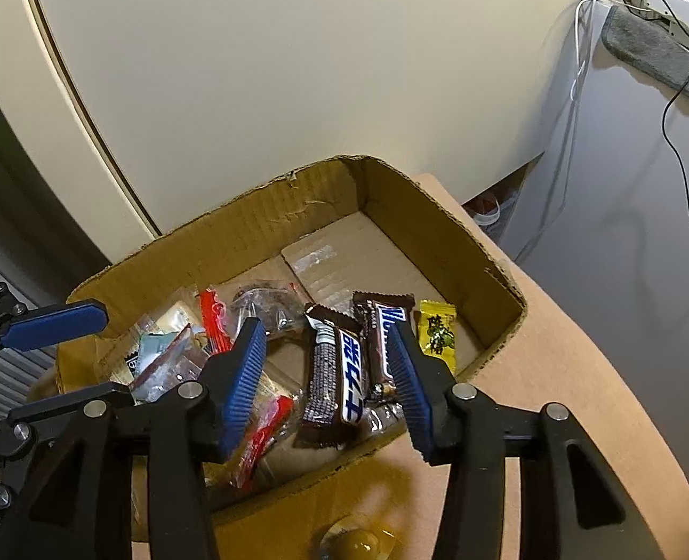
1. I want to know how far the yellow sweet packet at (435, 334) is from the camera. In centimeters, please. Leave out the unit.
19.9
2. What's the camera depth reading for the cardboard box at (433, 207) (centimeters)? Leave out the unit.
19.5
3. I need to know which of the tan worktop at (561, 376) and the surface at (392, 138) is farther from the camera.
surface at (392, 138)
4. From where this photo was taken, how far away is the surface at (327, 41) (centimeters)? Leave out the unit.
17.4
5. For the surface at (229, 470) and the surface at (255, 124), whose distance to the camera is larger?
surface at (255, 124)
